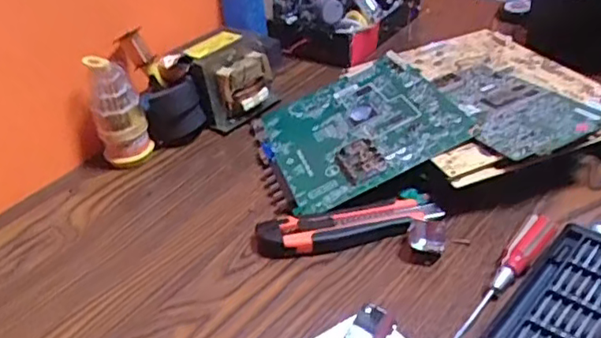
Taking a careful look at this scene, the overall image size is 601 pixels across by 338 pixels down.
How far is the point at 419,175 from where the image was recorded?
1.780 feet

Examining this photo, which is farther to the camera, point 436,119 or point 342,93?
point 342,93

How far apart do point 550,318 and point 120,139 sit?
1.407ft

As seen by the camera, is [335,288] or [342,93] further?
[342,93]

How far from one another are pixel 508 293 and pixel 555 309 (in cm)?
3.4

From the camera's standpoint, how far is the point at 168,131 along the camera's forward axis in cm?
64.4

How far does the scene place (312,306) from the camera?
1.513 feet

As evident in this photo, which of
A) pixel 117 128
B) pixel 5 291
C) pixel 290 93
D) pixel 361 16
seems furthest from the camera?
pixel 361 16

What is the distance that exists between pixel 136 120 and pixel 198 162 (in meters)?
0.077

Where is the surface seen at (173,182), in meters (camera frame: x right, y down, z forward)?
(-0.128, 0.014, 0.598)

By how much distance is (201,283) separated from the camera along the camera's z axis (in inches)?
19.16

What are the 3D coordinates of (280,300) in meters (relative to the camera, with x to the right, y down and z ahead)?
(-0.016, 0.103, 0.468)

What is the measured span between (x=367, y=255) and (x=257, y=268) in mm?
92

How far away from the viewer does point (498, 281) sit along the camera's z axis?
0.451 metres

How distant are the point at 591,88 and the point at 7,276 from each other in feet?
1.851

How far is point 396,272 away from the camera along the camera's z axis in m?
0.482

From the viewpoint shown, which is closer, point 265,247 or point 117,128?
point 265,247

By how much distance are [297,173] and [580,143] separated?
25.5 centimetres

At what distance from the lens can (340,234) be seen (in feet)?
1.663

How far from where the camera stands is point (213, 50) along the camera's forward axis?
2.218 ft

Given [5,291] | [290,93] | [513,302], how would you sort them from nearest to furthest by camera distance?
[513,302] < [5,291] < [290,93]

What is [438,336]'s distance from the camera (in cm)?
42.7

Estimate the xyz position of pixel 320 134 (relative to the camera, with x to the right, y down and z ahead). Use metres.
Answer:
(0.021, -0.036, 0.628)
